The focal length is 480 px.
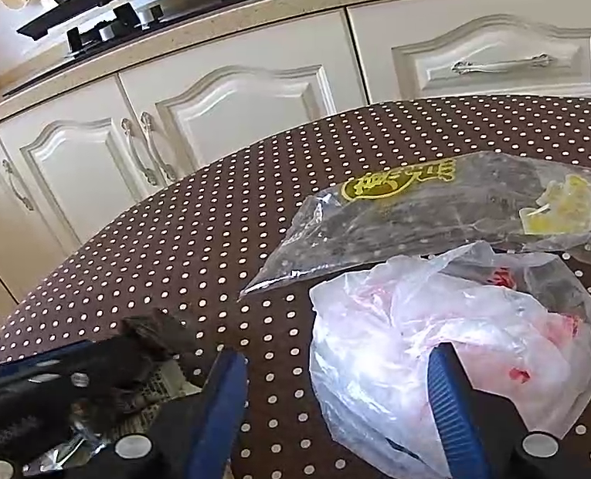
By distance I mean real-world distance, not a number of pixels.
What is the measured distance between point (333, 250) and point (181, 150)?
66.9 centimetres

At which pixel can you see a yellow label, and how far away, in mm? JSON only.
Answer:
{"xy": [559, 207], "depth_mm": 176}

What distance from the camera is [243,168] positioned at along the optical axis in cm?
36.6

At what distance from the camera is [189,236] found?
30.7cm

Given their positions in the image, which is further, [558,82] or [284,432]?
[558,82]

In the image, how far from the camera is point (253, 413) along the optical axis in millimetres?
182

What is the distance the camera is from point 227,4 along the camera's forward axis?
70.8 centimetres

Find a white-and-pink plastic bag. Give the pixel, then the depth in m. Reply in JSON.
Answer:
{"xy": [497, 332], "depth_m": 0.123}

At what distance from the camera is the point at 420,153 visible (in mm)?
304

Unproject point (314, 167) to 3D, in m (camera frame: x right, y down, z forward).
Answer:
(0.013, -0.050, 0.329)

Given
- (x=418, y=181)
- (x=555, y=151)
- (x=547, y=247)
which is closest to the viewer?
(x=547, y=247)

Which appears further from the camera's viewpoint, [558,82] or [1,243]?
[1,243]

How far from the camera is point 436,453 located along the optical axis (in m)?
0.121

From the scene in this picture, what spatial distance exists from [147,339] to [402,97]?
0.569 m

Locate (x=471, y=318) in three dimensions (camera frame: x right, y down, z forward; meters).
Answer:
(0.051, 0.023, 0.132)

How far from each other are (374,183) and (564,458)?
0.168 meters

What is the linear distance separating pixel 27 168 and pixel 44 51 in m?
0.707

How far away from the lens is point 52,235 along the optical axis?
108.6 centimetres

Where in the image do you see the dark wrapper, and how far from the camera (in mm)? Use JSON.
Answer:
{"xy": [158, 335], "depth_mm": 202}

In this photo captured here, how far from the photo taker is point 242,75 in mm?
702
